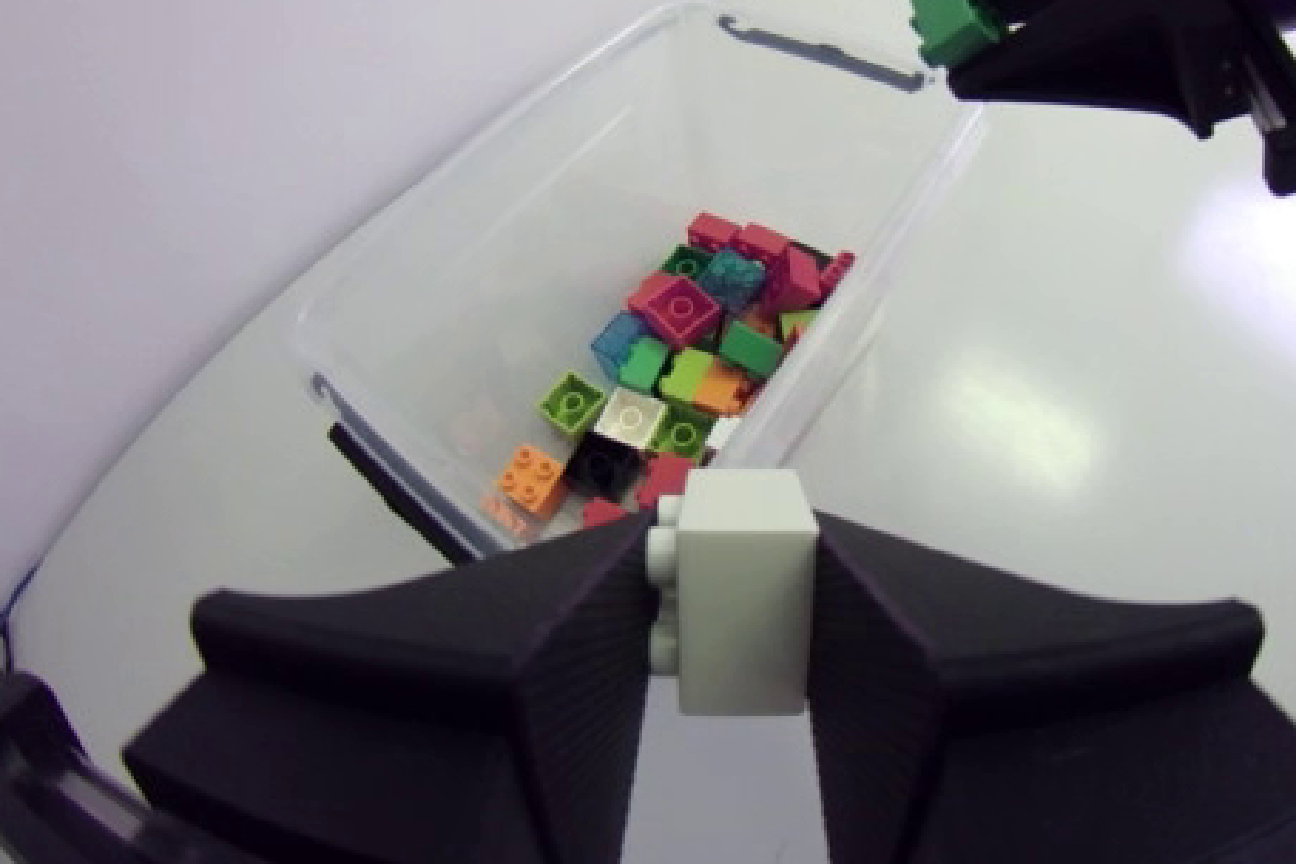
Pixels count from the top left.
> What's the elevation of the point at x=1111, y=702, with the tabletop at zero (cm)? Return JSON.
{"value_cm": 29.1}
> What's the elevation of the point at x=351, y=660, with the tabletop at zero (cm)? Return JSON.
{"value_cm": 29.9}
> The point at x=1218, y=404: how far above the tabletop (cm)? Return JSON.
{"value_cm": 0.0}
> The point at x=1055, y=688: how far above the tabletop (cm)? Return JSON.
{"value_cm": 29.4}
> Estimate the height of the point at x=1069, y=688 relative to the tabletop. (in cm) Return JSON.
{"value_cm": 29.4}
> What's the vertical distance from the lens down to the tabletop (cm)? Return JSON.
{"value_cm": 34.0}
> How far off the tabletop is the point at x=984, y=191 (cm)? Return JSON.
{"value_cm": 0.0}
